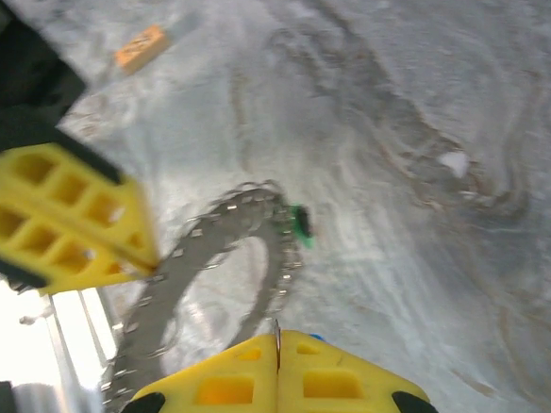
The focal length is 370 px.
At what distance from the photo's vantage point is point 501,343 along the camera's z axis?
21.9 cm

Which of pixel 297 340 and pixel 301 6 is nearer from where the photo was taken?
pixel 297 340

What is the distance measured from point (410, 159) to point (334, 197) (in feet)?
0.21

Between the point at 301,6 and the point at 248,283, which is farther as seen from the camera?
the point at 301,6

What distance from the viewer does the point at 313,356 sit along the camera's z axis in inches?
2.98

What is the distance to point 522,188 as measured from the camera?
9.78 inches

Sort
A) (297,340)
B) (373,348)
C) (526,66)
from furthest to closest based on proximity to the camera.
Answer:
1. (526,66)
2. (373,348)
3. (297,340)

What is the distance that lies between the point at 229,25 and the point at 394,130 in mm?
227

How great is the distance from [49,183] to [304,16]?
0.33m

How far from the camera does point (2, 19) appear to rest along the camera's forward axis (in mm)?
127

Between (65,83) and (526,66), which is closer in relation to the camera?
(65,83)

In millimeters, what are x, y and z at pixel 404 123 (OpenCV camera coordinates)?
(102, -66, 294)

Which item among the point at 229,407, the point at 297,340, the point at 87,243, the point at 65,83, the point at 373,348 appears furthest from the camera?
the point at 373,348

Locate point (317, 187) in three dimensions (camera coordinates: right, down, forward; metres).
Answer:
(0.034, -0.015, 0.297)

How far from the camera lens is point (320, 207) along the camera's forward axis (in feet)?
0.95

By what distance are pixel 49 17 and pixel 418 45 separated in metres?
0.52

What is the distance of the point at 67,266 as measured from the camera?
0.427ft

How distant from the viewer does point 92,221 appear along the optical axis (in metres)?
0.13

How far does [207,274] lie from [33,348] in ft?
0.58

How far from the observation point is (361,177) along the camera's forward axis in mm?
288

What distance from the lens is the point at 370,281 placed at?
0.26 meters

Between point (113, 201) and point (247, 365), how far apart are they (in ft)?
0.28

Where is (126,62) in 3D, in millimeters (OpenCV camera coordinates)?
(-167, -162, 413)
